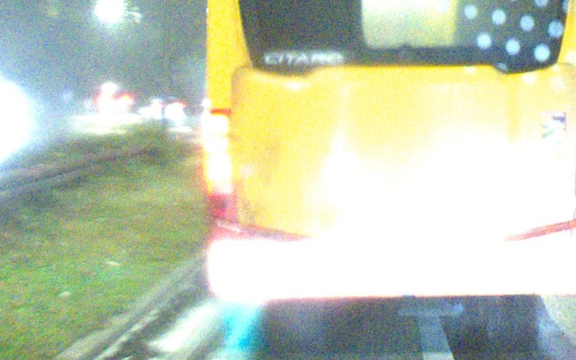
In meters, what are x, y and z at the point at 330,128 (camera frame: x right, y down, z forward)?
(0.25, -0.29, 7.11)

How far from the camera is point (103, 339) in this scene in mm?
8023

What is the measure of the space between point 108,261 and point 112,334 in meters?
3.33

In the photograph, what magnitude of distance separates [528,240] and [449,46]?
3.99ft

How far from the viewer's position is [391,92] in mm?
7060

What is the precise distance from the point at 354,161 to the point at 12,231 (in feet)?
18.1

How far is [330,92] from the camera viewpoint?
7.09m

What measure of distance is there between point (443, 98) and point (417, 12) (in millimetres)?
513

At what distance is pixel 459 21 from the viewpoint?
7.04 m

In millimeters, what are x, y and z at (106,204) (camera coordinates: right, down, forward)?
(-2439, 310, 16512)

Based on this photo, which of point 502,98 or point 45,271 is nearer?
point 502,98

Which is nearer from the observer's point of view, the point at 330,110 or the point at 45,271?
the point at 330,110

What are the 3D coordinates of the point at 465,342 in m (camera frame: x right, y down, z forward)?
(1.08, 0.94, 7.20)

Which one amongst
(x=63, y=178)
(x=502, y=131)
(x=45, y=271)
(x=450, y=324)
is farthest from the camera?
(x=63, y=178)

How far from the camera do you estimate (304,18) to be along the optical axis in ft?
23.3

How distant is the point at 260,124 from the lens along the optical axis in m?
7.16

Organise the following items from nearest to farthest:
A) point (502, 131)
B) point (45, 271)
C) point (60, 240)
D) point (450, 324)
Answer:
point (502, 131), point (450, 324), point (45, 271), point (60, 240)

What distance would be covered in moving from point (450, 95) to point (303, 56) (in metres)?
0.91

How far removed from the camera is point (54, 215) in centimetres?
1344

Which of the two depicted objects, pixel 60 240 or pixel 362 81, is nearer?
pixel 362 81

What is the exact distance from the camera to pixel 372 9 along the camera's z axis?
7.08 m

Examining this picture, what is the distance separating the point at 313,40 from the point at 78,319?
9.24 feet

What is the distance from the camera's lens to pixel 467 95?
7026mm
